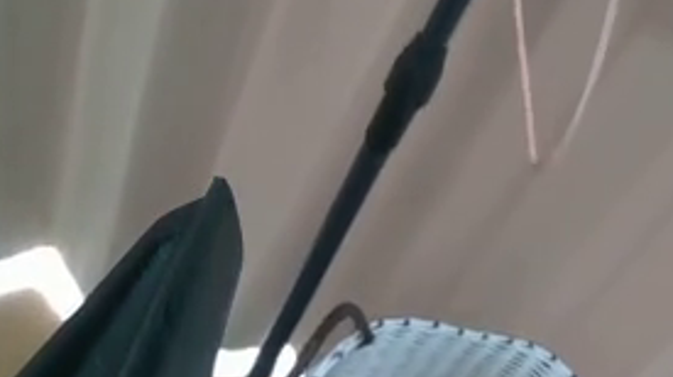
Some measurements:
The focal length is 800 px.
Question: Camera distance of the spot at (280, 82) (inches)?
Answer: It's about 36.5 inches away.

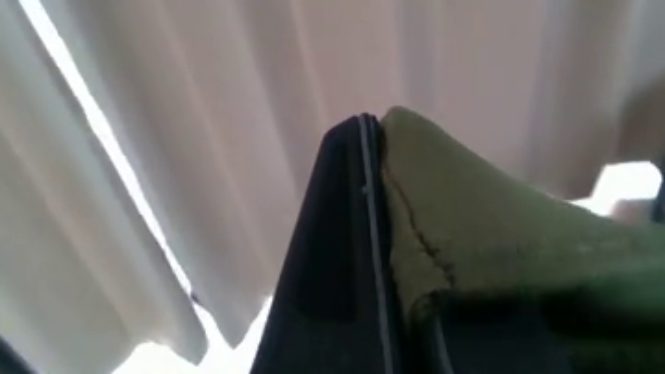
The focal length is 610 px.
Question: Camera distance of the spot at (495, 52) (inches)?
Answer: It's about 33.3 inches away.

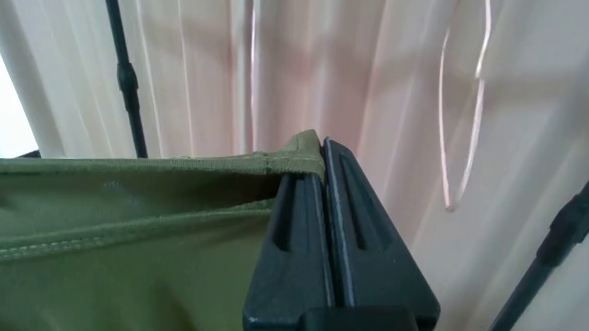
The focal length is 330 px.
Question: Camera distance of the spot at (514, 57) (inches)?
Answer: It's about 21.4 inches away.

